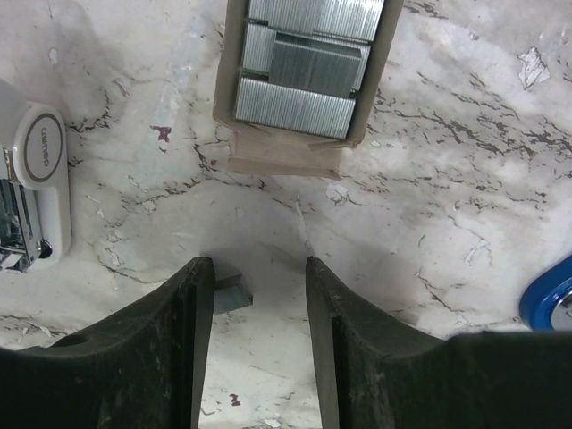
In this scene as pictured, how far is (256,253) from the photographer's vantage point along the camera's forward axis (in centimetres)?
14.9

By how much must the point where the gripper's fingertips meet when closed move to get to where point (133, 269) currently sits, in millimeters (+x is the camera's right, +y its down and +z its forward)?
(-50, 2, 4)

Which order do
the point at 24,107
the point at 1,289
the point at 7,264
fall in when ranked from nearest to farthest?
the point at 24,107
the point at 7,264
the point at 1,289

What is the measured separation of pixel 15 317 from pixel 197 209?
10.3cm

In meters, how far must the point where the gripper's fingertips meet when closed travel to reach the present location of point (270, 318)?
0.030

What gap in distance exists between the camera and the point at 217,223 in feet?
0.467

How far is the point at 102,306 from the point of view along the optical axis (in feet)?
0.532

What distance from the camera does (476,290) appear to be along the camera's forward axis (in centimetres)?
15.7

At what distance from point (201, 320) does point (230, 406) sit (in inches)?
3.77

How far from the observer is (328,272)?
0.398ft

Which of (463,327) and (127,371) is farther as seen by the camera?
(463,327)

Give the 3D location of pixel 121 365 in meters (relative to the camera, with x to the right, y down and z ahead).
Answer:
(-0.026, 0.024, 0.060)

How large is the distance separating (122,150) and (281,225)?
61mm

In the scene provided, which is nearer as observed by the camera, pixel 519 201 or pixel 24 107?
pixel 24 107

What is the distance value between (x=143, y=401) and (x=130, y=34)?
9.9 centimetres

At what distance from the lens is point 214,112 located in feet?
0.388

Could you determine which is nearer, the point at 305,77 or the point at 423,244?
the point at 305,77

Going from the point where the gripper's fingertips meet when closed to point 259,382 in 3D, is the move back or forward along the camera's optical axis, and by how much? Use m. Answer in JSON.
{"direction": "forward", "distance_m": 0.036}

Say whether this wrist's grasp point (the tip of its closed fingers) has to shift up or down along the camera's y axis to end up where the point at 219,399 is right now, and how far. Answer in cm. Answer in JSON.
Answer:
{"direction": "down", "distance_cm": 7.3}

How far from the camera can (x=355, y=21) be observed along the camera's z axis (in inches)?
4.05

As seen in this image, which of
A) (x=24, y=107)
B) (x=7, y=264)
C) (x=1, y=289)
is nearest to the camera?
(x=24, y=107)

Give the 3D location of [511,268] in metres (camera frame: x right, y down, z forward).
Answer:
(0.087, 0.021, 0.152)

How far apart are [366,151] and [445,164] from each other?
0.089 ft

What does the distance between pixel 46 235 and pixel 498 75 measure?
6.18 inches

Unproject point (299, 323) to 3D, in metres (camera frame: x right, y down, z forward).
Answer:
(0.006, 0.046, 0.166)

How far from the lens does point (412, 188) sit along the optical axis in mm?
136

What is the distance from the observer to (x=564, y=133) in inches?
4.98
